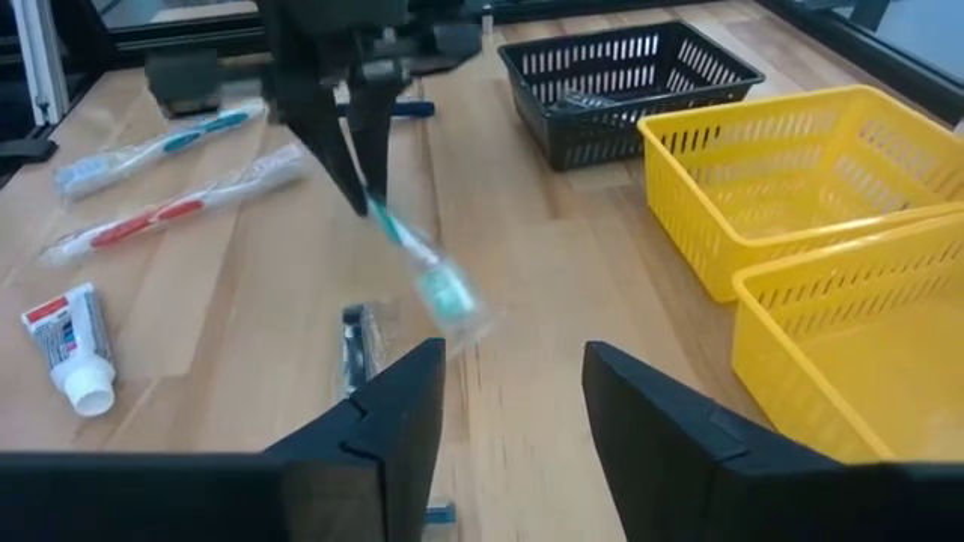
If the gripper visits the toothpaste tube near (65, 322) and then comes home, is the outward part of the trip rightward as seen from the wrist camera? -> No.
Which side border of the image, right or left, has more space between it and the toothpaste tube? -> Right.
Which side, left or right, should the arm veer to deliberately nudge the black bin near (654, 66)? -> Right.
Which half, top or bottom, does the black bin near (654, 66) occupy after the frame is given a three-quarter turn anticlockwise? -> Bottom.
